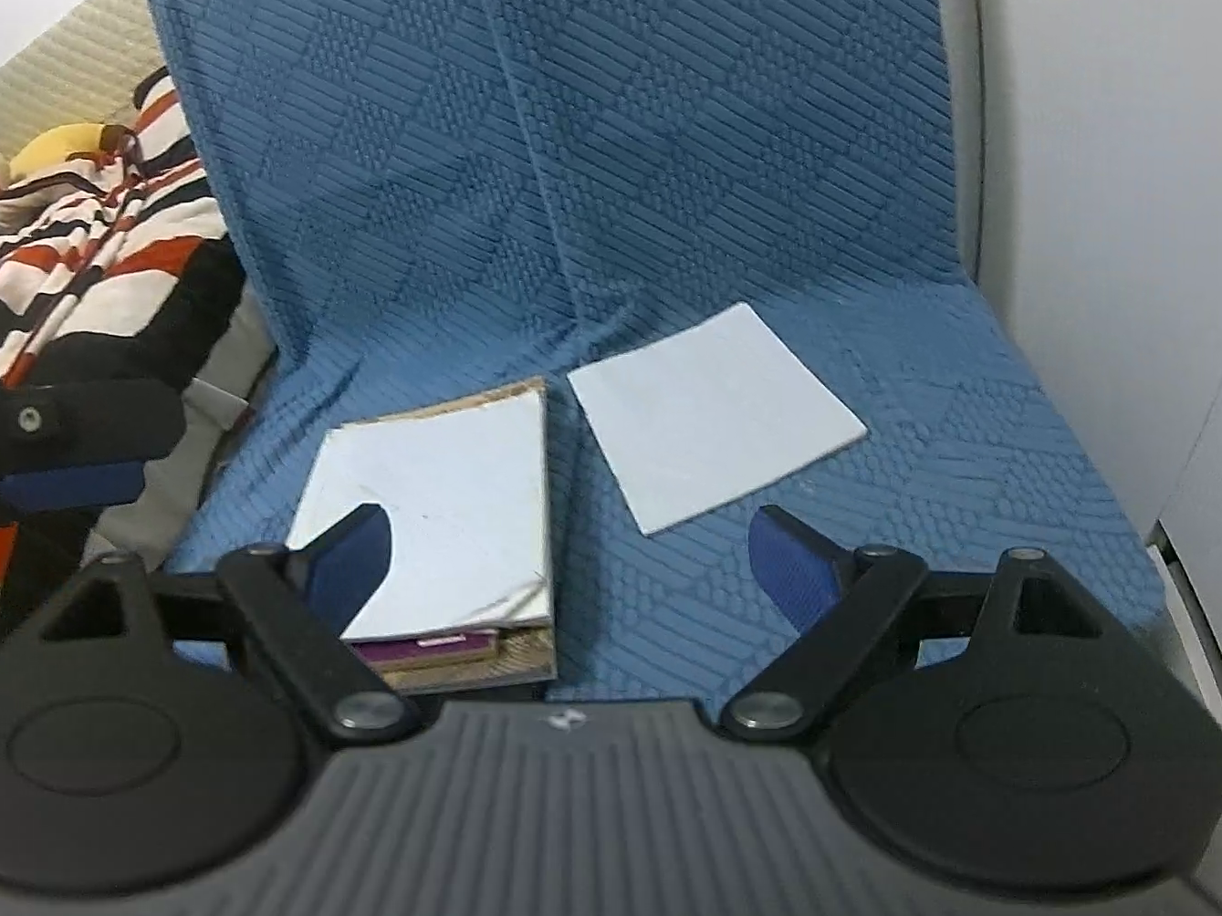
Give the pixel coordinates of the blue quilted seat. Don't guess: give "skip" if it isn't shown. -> column 969, row 428
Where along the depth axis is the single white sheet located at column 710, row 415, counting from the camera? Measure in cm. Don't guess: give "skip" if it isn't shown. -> It's 52.4cm away.
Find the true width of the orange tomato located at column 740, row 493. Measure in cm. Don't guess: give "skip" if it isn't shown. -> skip
